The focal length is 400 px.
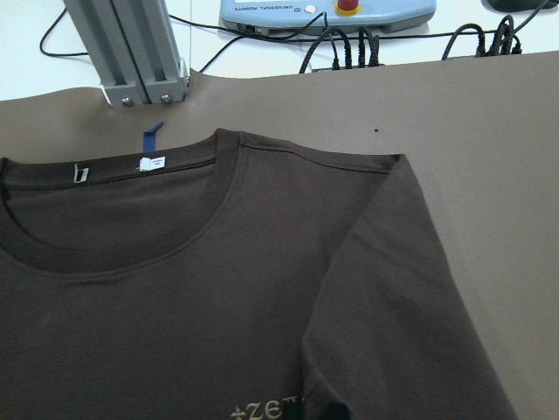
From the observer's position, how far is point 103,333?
0.805 ft

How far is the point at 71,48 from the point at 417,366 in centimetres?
59.5

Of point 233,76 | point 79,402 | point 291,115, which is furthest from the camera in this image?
point 233,76

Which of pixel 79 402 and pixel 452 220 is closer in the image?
pixel 79 402

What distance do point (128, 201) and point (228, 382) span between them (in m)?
0.149

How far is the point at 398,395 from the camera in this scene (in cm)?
22.1

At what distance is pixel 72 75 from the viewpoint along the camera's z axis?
1.758 feet

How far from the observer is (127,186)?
0.306 metres

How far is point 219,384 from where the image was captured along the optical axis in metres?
0.230

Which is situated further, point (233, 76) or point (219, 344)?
point (233, 76)

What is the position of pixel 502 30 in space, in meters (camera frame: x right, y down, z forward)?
(0.243, -0.195, 0.440)

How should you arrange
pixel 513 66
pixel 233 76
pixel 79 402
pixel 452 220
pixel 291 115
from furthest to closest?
pixel 233 76 > pixel 513 66 > pixel 291 115 > pixel 452 220 > pixel 79 402

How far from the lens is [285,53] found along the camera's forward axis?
21.70 inches

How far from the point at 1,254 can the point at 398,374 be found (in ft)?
0.884

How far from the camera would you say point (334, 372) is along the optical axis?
0.225m

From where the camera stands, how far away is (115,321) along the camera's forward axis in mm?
250

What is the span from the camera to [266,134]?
33.4 centimetres

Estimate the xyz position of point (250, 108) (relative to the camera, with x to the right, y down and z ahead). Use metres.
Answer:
(-0.026, -0.086, 0.349)

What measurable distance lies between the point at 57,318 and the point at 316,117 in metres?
0.241

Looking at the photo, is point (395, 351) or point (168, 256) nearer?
point (395, 351)

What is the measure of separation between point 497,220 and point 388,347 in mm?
127

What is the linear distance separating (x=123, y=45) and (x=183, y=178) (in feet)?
0.350

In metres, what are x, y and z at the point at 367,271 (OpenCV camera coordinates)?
(0.056, 0.041, 0.262)
